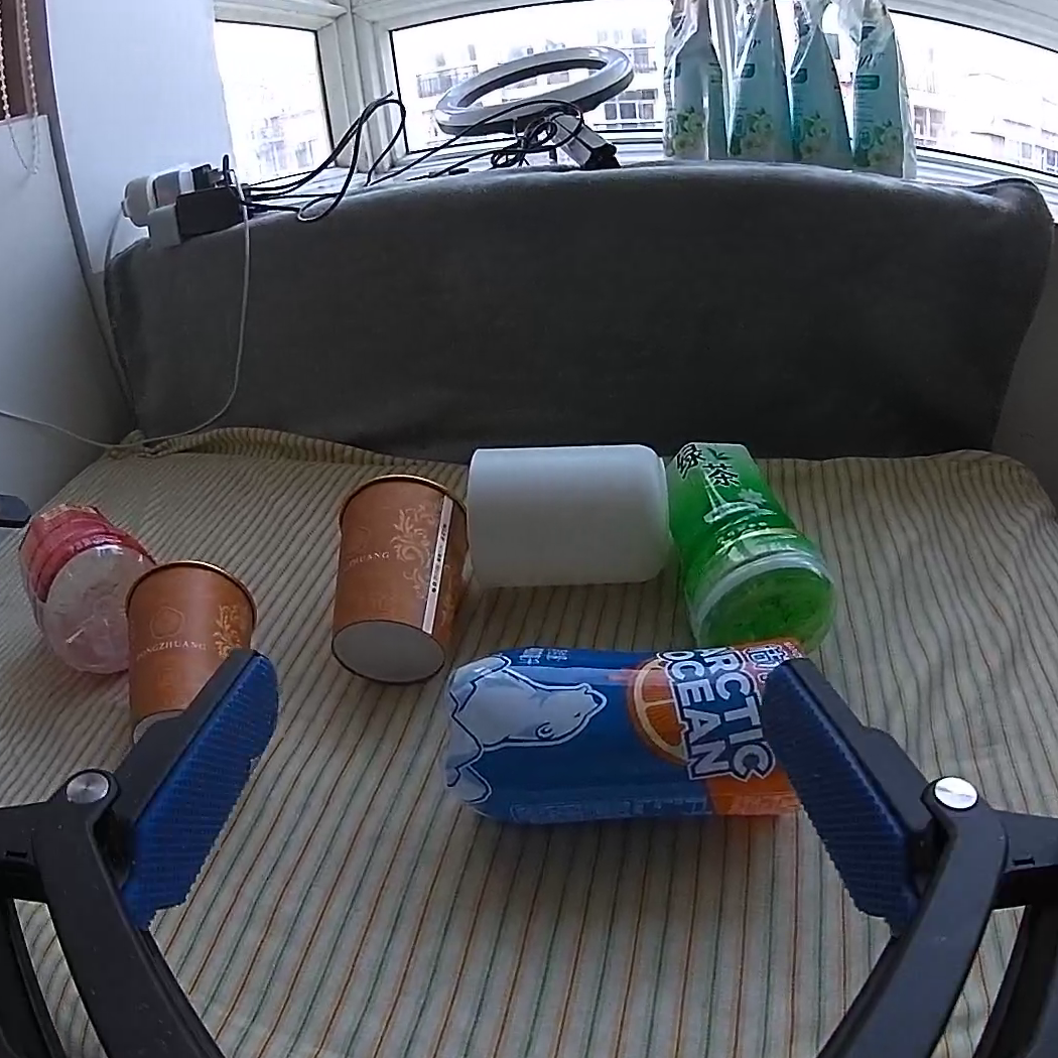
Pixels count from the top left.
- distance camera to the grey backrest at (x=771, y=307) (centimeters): 39.5
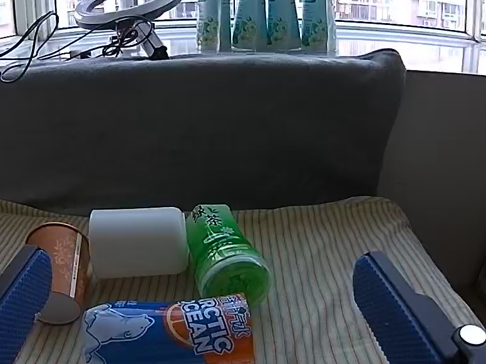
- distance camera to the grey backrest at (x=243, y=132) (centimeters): 52.3
